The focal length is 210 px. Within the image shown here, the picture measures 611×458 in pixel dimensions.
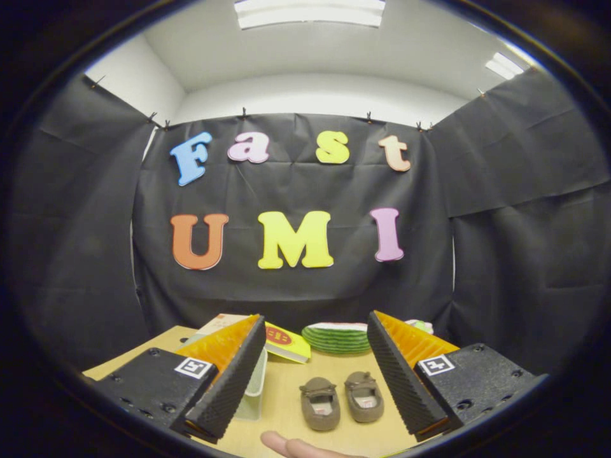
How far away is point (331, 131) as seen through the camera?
1.105 m

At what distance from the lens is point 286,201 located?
101.6 centimetres

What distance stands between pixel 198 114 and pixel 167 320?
165.5 centimetres

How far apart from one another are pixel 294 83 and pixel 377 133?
2.940 ft

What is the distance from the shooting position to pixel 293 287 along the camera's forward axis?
921 mm

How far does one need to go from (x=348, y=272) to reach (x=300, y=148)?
31.81 inches

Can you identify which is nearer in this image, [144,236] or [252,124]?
[144,236]

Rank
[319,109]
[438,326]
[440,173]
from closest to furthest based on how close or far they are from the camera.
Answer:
[438,326]
[440,173]
[319,109]

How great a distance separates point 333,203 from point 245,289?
25.60 inches

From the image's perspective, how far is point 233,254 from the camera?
37.21 inches

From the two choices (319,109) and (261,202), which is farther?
(319,109)

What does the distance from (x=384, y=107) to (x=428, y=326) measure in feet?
5.276

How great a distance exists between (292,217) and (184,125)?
1139 mm

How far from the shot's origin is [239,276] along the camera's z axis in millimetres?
922

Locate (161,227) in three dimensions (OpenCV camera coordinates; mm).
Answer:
(-819, -13, 950)

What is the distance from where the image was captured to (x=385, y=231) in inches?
38.80

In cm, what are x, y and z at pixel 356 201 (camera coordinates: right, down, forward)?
(26.2, -16.4, 102.3)

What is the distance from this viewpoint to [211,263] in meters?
0.928

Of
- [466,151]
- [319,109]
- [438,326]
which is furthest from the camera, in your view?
[319,109]

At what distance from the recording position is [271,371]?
1.673ft

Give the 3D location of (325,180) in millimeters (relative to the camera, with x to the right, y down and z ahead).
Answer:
(103, -293, 1044)

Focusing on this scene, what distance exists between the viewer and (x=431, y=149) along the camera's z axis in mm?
1053

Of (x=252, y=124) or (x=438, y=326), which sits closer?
(x=438, y=326)
